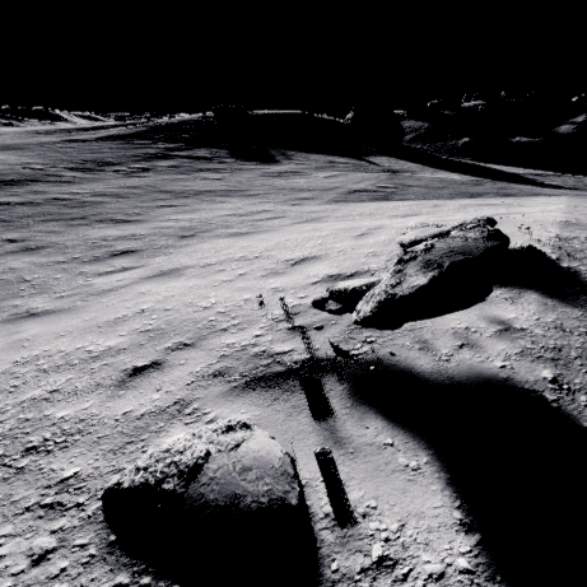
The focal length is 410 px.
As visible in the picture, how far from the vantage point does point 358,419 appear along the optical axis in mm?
2439

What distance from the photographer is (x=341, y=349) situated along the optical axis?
3.22 meters

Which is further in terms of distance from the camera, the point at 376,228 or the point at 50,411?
the point at 376,228

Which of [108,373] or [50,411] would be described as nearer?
[50,411]

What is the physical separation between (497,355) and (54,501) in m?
2.81

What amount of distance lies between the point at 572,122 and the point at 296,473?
8320cm

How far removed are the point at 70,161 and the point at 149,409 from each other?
66.3 feet

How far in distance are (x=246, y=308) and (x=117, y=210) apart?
9.15 meters

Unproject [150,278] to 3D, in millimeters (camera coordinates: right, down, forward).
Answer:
(-2104, -238, 6238)

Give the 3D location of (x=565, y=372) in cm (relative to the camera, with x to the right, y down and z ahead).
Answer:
(178, 51, 254)

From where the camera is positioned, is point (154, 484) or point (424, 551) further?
point (154, 484)

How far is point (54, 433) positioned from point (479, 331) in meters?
3.12

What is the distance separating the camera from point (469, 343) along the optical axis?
296cm

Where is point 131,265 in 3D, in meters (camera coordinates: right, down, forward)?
(-2.82, -0.50, 7.37)

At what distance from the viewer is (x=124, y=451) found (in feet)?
8.51

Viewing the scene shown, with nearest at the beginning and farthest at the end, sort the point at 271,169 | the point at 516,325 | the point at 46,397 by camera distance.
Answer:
the point at 516,325
the point at 46,397
the point at 271,169

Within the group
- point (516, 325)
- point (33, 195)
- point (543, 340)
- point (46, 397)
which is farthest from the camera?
point (33, 195)

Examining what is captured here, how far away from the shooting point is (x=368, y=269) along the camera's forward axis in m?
4.81

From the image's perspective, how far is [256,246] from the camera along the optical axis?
23.2 ft

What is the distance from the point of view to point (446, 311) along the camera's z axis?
2.46 meters

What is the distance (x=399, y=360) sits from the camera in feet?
9.59

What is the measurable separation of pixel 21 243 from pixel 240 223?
4.66m

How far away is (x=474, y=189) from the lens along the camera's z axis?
1400 centimetres
